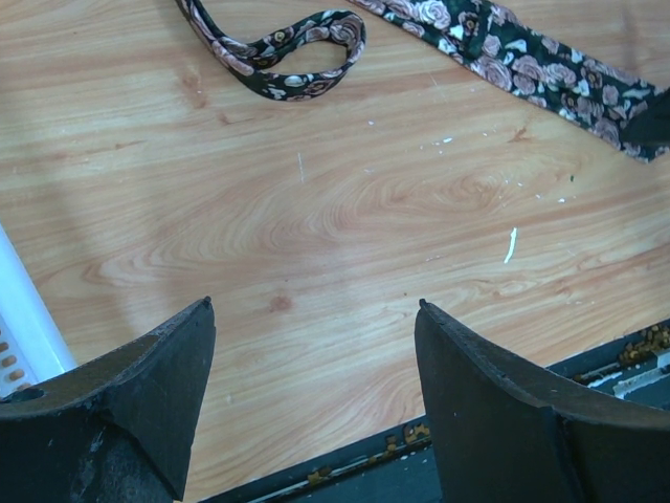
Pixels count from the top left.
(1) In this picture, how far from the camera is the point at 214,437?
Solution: Approximately 12.2 in.
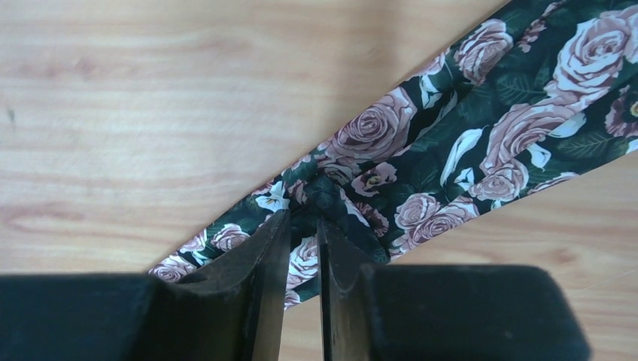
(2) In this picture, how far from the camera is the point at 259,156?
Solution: Approximately 5.7 in.
